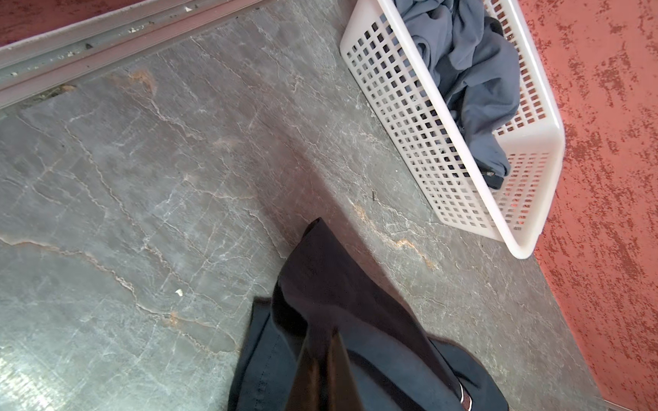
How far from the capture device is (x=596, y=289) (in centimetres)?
54.3

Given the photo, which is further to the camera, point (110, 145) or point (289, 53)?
point (289, 53)

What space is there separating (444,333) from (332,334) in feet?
1.157

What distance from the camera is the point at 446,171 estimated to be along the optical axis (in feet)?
0.982

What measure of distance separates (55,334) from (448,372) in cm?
39.2

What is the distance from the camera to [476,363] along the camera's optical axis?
0.382 m

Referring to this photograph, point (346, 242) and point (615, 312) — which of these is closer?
point (346, 242)

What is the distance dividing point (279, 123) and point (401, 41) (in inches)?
5.21

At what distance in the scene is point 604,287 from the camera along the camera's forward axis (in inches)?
20.87

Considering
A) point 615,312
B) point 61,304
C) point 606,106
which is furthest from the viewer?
point 615,312

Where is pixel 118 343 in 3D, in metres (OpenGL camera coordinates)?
(-0.152, -0.093, -0.182)

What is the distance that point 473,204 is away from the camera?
300 mm

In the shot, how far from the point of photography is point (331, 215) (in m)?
0.290

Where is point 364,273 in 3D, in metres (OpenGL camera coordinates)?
(0.041, -0.074, -0.303)

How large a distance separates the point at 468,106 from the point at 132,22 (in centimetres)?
38.9

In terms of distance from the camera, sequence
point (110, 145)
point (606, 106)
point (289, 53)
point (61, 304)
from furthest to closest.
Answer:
point (606, 106) > point (289, 53) > point (110, 145) > point (61, 304)

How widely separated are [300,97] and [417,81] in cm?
12.2

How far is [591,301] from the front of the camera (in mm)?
568

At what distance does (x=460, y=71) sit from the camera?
314mm

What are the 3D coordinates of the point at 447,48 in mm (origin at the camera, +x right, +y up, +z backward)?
(139, 172, -302)

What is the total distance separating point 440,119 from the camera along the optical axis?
0.849 feet

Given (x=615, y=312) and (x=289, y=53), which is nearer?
(x=289, y=53)

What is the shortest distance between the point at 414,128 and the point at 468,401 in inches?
13.53
